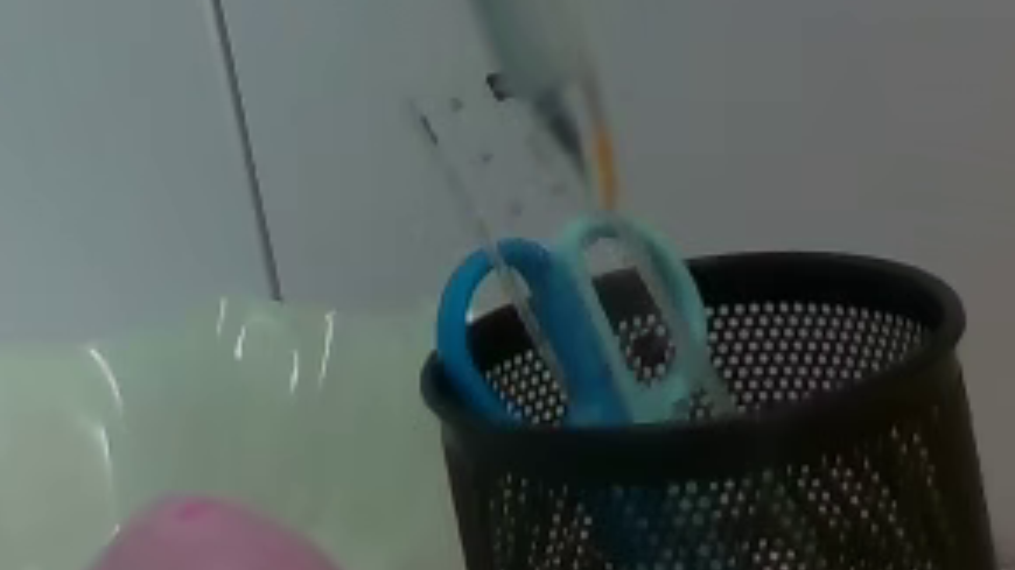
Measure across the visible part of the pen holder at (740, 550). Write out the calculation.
Actual size: about 7.7 cm
Opposite edges: (460, 536), (992, 536)
Size in pixels = 992 - 460 = 532 px
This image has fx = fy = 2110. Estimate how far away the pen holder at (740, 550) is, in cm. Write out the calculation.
Distance from the camera = focal length * actual size / size in pixels = 2110 * 7.7 / 532 = 30.5 cm
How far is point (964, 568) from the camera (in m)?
0.306
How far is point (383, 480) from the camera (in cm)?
52.3
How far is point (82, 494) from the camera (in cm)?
54.8
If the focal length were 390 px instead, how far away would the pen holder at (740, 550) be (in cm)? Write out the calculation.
Distance from the camera = focal length * actual size / size in pixels = 390 * 7.7 / 532 = 5.6 cm
